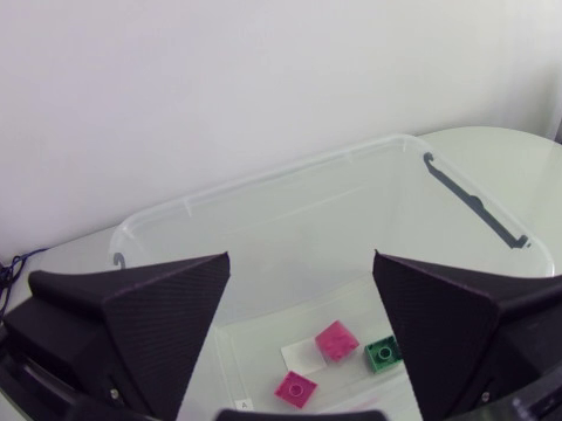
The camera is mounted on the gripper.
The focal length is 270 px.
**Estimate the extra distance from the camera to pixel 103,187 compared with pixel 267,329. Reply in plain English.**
I'd say 146 millimetres.

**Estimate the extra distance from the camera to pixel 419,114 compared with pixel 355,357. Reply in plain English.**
I'd say 278 millimetres.

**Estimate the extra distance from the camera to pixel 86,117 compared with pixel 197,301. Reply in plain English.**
I'd say 267 millimetres.

